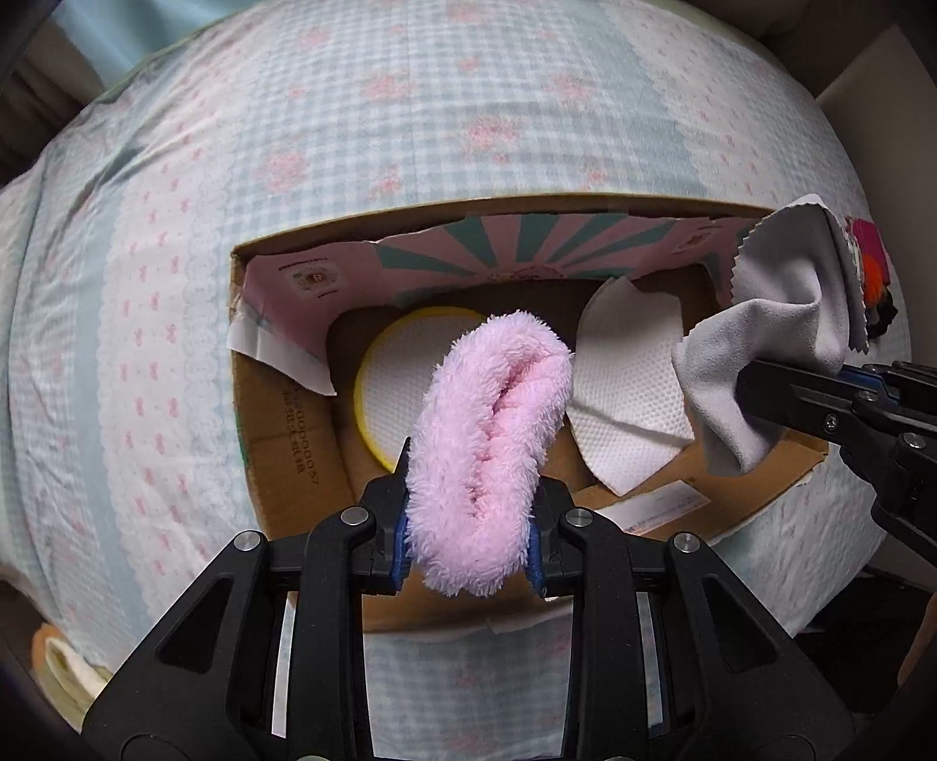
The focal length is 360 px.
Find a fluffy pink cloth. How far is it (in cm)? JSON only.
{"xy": [496, 400], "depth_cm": 9.2}
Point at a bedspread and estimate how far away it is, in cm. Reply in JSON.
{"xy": [294, 112], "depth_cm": 24.5}
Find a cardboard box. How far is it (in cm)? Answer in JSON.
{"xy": [307, 460], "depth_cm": 16.5}
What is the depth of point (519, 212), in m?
0.148
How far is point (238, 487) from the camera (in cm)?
21.0
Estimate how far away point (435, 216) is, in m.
0.142
